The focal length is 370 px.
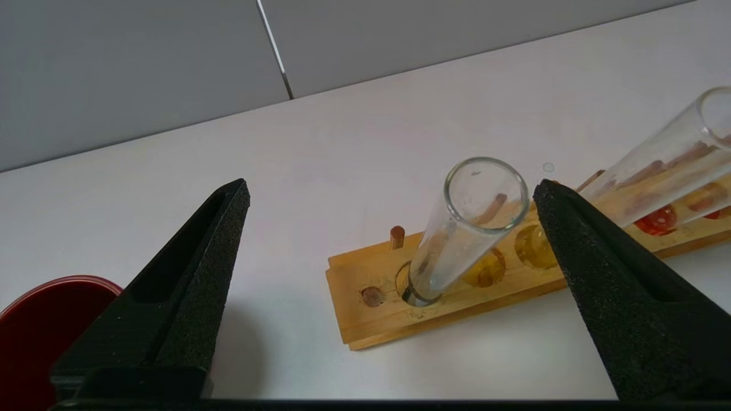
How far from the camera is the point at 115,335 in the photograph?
67 mm

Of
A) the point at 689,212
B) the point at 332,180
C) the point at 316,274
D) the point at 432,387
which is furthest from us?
the point at 332,180

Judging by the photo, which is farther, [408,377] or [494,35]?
[494,35]

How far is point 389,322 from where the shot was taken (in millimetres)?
167

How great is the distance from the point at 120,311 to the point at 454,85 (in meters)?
0.32

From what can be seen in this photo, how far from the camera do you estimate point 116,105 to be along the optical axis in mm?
288

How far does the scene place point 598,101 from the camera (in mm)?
318

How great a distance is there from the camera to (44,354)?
0.20m

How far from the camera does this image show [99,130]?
12.06 inches

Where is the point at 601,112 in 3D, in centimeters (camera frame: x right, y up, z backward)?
(20.5, 7.7, -31.3)

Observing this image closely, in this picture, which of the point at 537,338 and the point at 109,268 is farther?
the point at 109,268

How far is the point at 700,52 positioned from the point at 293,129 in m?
0.38

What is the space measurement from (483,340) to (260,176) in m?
0.21

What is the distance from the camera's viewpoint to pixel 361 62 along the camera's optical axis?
1.042 feet

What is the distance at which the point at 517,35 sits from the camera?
1.118 ft

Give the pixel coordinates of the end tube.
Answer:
(469, 229)

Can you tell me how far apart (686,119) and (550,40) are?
30.9cm

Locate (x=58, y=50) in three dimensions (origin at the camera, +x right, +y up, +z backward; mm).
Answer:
(-196, 99, -236)
